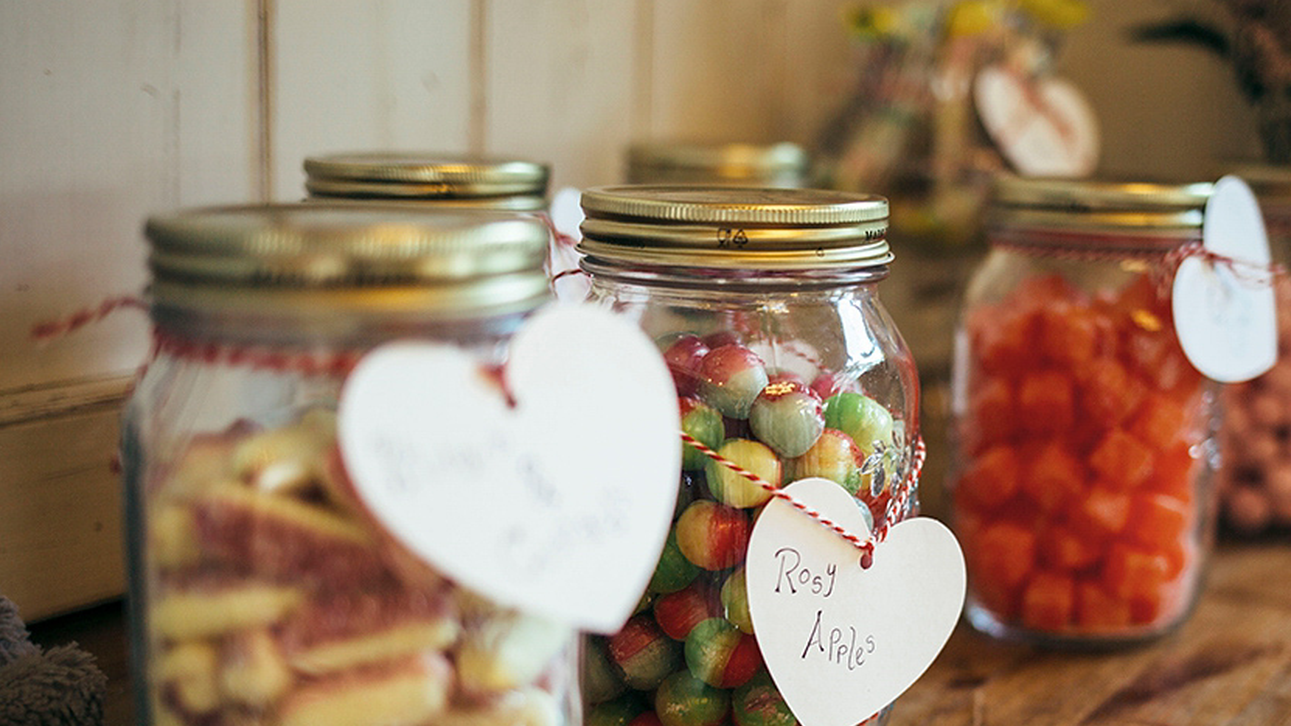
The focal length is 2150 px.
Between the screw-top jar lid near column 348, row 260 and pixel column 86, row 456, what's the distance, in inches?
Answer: 10
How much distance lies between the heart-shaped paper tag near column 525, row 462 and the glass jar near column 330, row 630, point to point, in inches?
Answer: 2
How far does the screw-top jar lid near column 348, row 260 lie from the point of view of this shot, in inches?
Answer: 17
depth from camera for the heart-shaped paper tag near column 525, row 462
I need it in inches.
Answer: 18
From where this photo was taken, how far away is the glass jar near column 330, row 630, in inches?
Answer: 18
